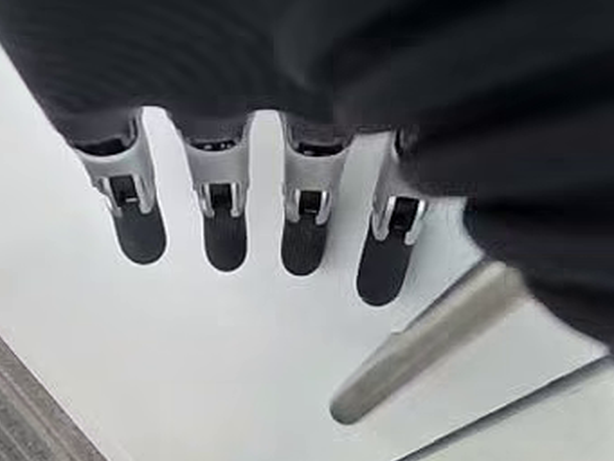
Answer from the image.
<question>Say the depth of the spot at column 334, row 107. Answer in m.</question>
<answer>0.077 m</answer>
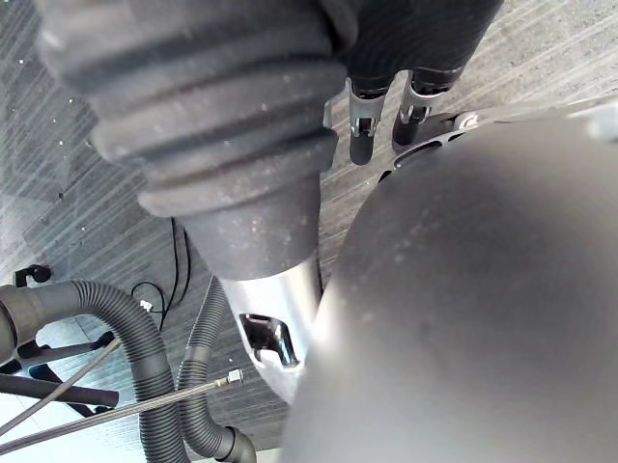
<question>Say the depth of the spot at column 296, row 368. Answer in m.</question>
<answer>0.061 m</answer>
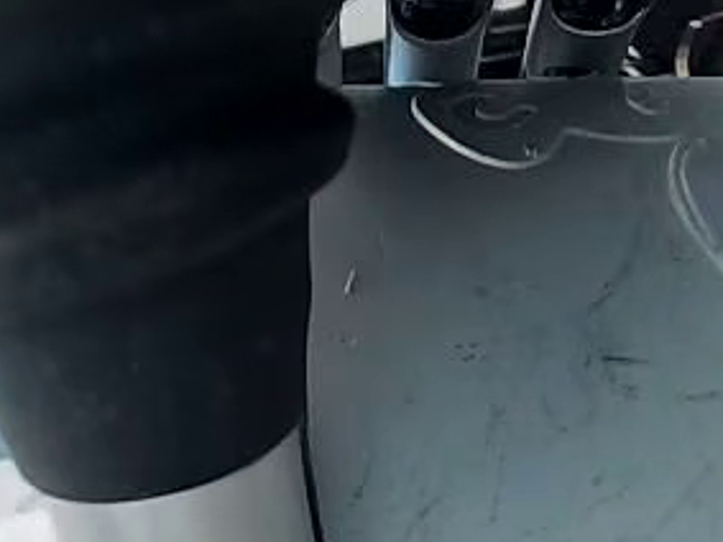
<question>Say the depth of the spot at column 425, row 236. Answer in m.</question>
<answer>0.081 m</answer>
